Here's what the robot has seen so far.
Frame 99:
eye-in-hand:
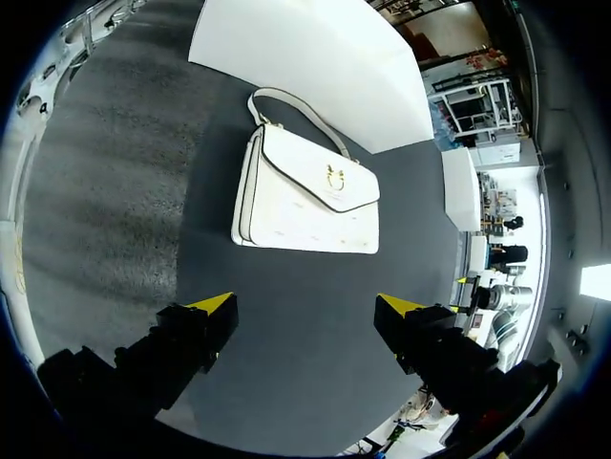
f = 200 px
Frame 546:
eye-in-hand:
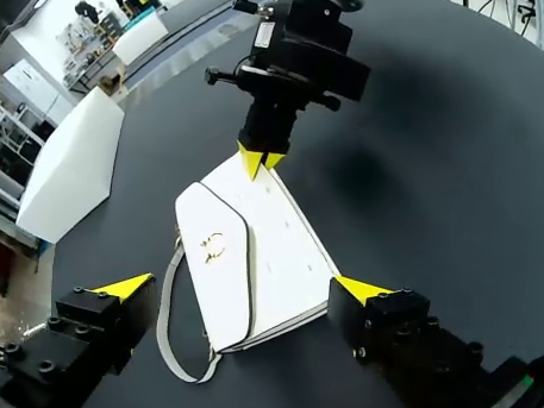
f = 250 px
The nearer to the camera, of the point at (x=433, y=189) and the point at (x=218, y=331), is the point at (x=218, y=331).
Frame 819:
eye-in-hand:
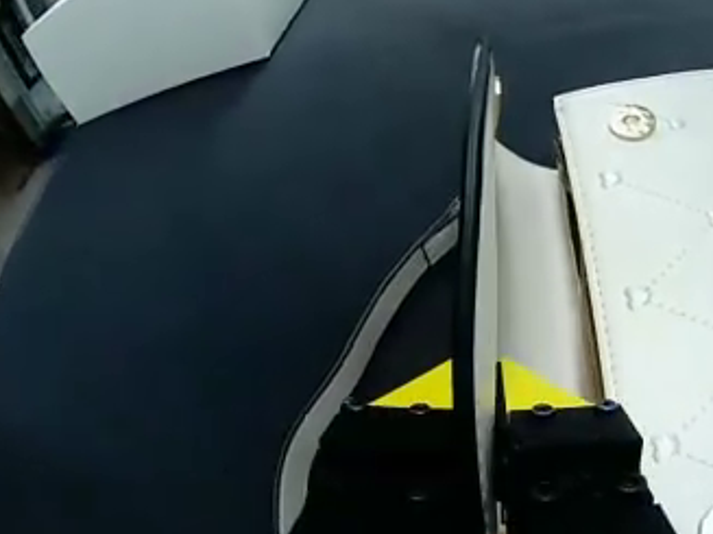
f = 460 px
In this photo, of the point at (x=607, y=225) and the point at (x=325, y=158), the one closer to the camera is the point at (x=607, y=225).
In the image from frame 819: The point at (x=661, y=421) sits 96 millimetres from the camera.
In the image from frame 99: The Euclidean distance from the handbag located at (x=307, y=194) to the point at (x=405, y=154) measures 440 millimetres.
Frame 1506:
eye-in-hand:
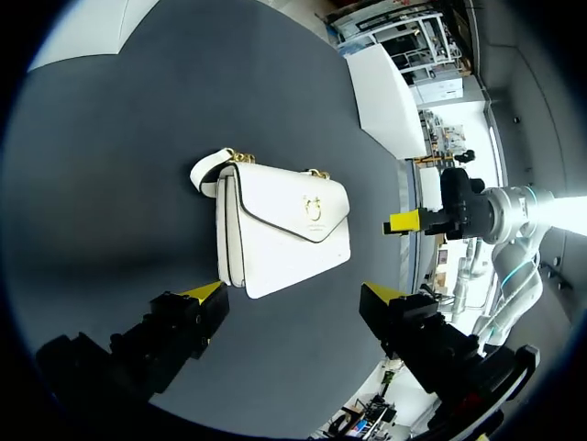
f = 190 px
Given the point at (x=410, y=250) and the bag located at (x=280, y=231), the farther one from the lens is the point at (x=410, y=250).
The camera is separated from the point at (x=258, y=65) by 257 millimetres.
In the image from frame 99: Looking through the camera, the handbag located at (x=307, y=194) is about 215 millimetres away.
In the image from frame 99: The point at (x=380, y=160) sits 417 millimetres from the camera.
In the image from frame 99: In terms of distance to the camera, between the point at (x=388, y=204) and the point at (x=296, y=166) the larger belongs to the point at (x=388, y=204).
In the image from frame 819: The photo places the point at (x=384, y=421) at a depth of 94 millimetres.
